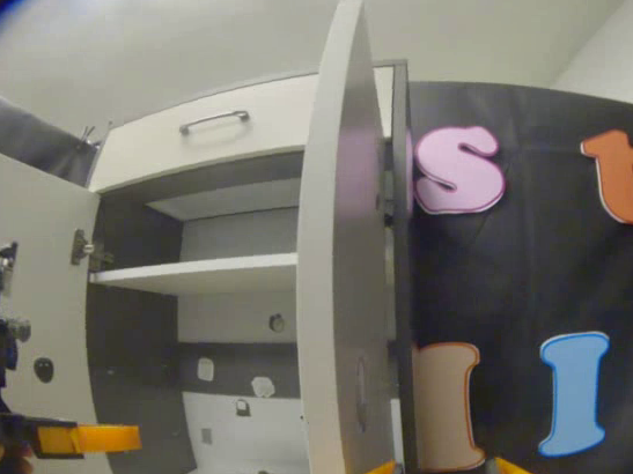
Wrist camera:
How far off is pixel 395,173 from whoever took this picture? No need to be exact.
The camera is 16 inches from pixel 395,173.
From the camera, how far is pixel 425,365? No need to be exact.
About 24 inches from the camera.
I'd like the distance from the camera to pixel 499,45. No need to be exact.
It's about 63 inches away.
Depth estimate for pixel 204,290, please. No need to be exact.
28 inches.
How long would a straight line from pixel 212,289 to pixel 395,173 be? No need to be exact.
Roughly 17 inches.
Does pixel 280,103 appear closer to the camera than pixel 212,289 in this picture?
yes
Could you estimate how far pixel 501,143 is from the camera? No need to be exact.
Close to 28 inches.
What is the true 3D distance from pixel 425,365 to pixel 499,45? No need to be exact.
roughly 75 inches
